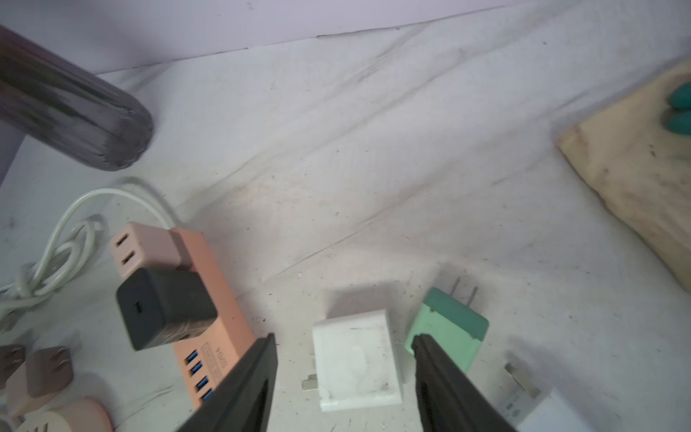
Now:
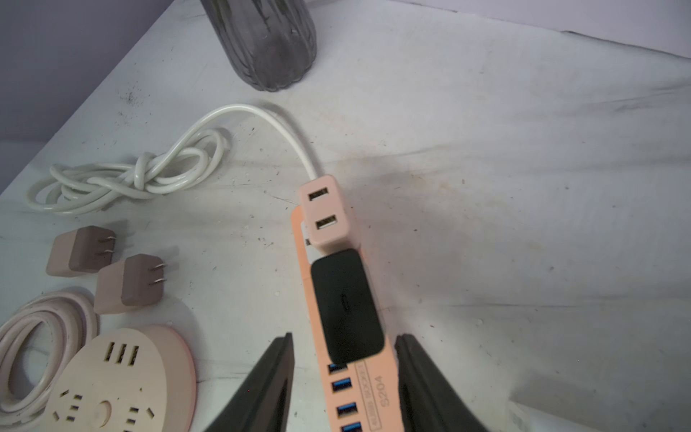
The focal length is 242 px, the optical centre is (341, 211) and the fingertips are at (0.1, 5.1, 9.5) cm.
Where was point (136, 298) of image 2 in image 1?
[42, 387]
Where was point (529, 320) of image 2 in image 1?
[329, 257]
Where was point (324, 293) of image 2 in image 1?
[125, 308]
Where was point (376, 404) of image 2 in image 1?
[219, 368]
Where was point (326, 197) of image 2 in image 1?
[128, 239]
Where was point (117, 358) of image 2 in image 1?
out of view
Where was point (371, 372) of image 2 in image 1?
[212, 348]
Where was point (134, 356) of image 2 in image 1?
[45, 430]
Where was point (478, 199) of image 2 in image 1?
[285, 186]
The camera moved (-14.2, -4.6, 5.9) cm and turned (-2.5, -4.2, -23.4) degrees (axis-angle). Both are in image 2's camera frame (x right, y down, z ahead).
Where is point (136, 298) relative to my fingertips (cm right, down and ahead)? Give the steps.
In image 1: (42, 387)
Lens distortion: small
Without the rotation = (42, 387) rotated by (2.5, 4.2, 23.4) degrees = (51, 243)
Shift in x = 51 - 136 = -85 px
Pixels from centre = 51 - 341 = -290 px
Depth = (focal length · move right - pixels from centre · move ahead) / shift = (242 · (-14.2) - (-290) · 5.9) / (-85) = (-3436.4 - (-1711)) / (-85) = -1725.4 / (-85) = 20.3 cm
Right of the camera ≈ -17.2 cm
Down from the camera ≈ 6.9 cm
From the fingertips = (right, down, depth) - fingertips = (-17.2, 6.9, 20.3) - (0.1, 5.1, 9.5) = (-17.3, 1.8, 10.8) cm
If I closed now, would that point be between the fingertips? no
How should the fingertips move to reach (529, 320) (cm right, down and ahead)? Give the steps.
In image 1: (329, 257)
Lens distortion: small
Without the rotation = (329, 257) rotated by (2.5, 4.2, 23.4) degrees = (331, 241)
Shift in x = 331 - 529 = -198 px
Pixels from centre = 331 - 341 = -10 px
Depth = (focal length · move right - pixels from centre · move ahead) / shift = (242 · (-14.2) - (-10) · 5.9) / (-198) = (-3436.4 - (-59)) / (-198) = -3377.4 / (-198) = 17.1 cm
Right of the camera ≈ 13.3 cm
Down from the camera ≈ 7.2 cm
From the fingertips = (right, down, depth) - fingertips = (13.3, 7.2, 17.1) - (0.1, 5.1, 9.5) = (13.2, 2.1, 7.6) cm
If I closed now, would that point be between the fingertips? no
